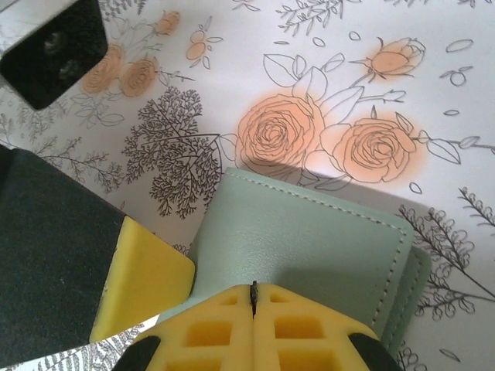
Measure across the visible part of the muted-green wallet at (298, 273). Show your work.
Real span ≈ 8.0 cm
Endpoints: (193, 242), (414, 308)
Apparent span = √((414 - 193)² + (308 - 242)²) = 231 px
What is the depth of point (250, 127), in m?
0.139
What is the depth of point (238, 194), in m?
0.116
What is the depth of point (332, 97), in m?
0.127
